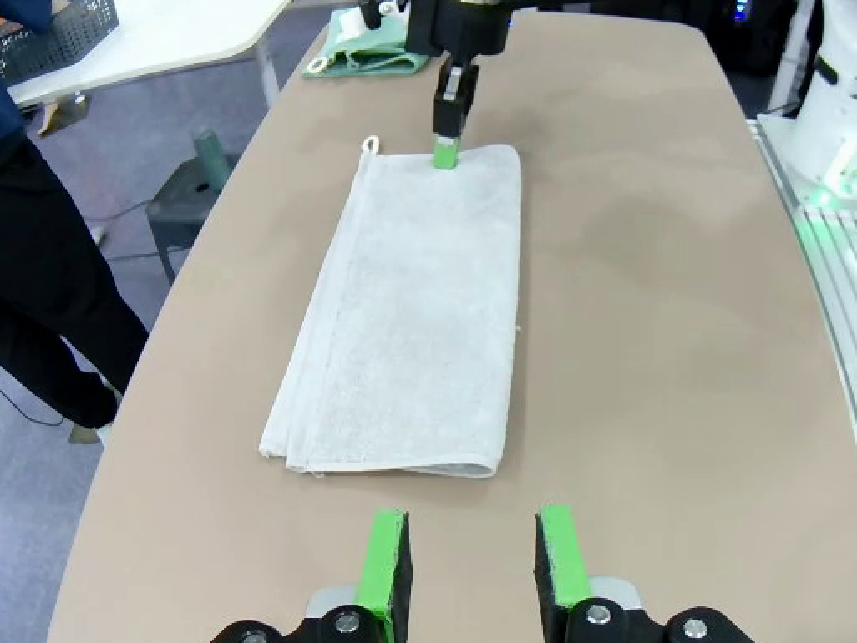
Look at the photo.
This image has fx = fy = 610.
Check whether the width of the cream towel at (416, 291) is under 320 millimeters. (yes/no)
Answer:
yes
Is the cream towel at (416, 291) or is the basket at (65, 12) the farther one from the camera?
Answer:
basket
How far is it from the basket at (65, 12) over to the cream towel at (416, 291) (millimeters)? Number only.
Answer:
1133
